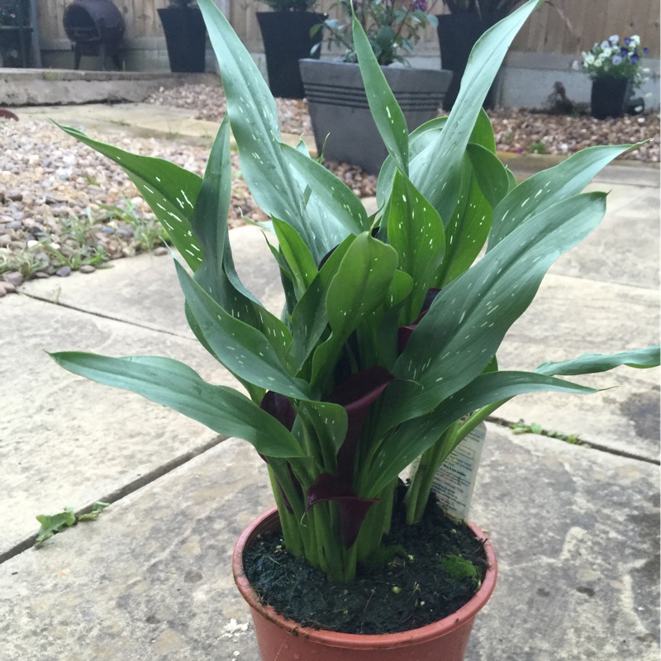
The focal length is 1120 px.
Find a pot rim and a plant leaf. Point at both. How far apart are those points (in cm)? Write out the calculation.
Pot rim: pixel (361, 639), depth ≈ 74.6 cm
Plant leaf: pixel (186, 396), depth ≈ 72.3 cm
Gap across the image ≈ 19.9 cm
Depth gap = 74.6 − 72.3 = 2.3 cm
Total distance = √(gap across the image² + depth gap²) = √(19.9² + 2.3²) = 20.0 cm
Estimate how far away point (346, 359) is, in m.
0.781
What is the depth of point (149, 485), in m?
1.058
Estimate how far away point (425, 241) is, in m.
0.745
